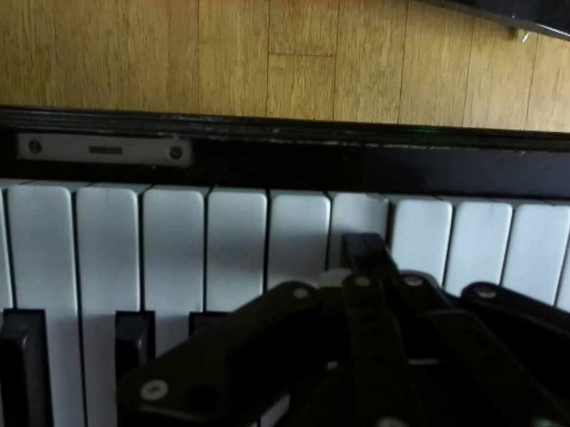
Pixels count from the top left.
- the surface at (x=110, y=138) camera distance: 171 millimetres.
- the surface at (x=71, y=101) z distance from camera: 842 millimetres.
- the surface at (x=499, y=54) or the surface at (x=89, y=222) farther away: The surface at (x=499, y=54).
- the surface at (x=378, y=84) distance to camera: 880 millimetres.
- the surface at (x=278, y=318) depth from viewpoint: 108 millimetres.
